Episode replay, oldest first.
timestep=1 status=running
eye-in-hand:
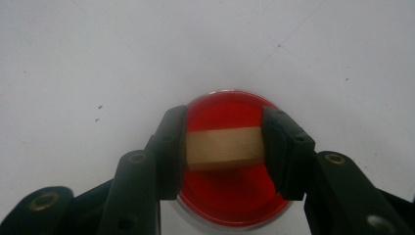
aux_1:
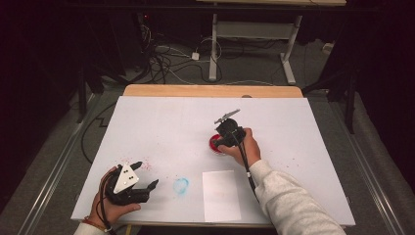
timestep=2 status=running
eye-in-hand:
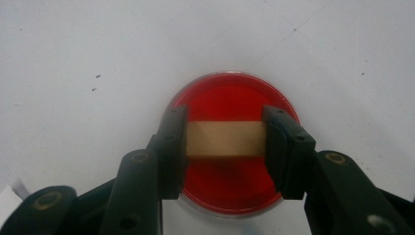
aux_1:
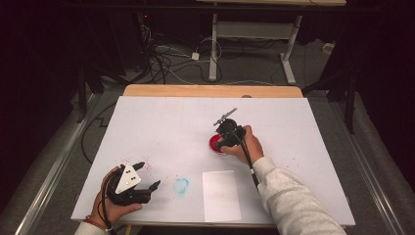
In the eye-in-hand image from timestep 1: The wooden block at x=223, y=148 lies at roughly 9 centimeters from the camera.
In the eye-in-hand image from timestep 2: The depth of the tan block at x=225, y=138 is 8 centimeters.
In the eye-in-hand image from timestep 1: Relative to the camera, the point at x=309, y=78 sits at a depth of 15 centimeters.
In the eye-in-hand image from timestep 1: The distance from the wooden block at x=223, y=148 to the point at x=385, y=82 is 14 centimeters.
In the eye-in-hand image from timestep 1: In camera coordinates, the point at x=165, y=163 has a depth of 7 centimeters.
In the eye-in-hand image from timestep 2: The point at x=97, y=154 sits 12 centimeters from the camera.
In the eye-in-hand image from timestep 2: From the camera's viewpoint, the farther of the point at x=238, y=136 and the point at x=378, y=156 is the point at x=378, y=156.
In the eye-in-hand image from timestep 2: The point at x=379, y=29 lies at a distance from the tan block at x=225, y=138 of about 15 centimeters.
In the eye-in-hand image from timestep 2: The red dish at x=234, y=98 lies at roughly 12 centimeters from the camera.
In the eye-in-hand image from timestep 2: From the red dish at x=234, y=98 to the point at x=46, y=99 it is 12 centimeters.
